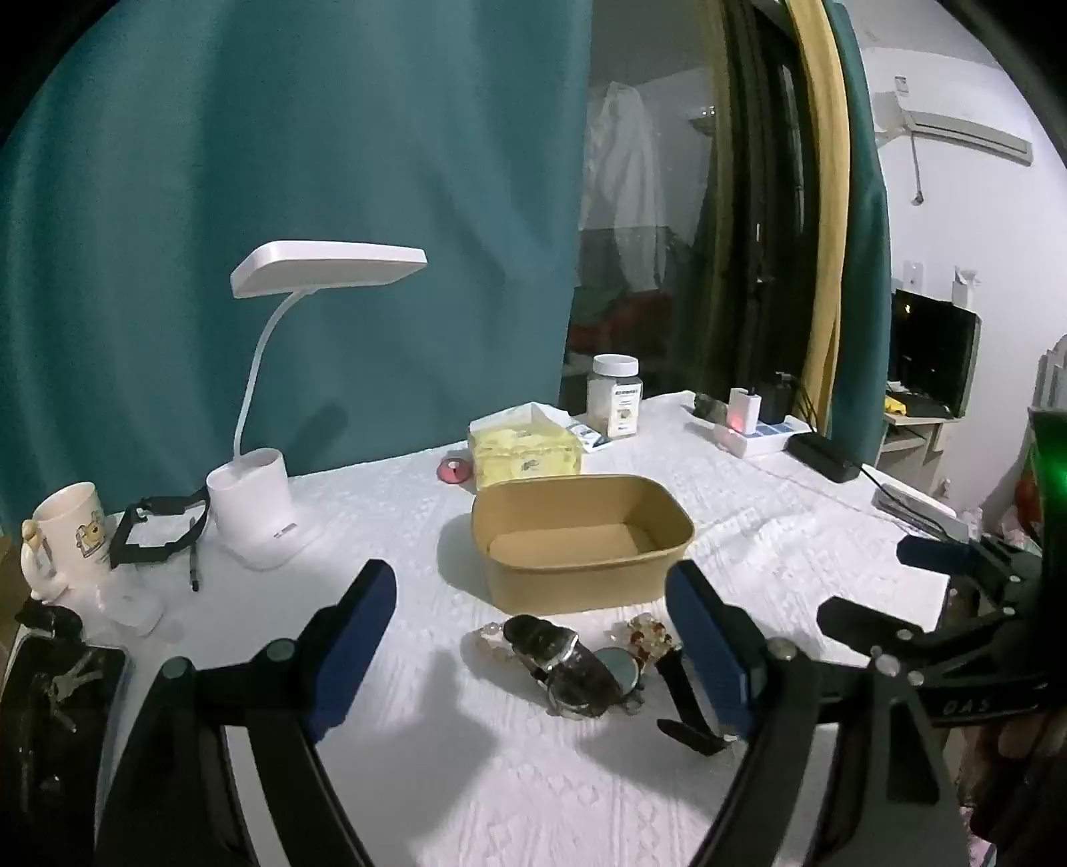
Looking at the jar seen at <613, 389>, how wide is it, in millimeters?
79 mm
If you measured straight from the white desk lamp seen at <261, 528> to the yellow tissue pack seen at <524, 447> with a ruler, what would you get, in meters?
Around 0.287 m.
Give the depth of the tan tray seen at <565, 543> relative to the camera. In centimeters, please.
Close to 35.9 cm.
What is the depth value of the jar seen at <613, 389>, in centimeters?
I'd say 54.8 cm.
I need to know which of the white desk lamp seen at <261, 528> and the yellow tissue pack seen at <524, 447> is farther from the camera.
The yellow tissue pack is further.
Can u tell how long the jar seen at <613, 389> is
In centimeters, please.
close to 11.9 cm
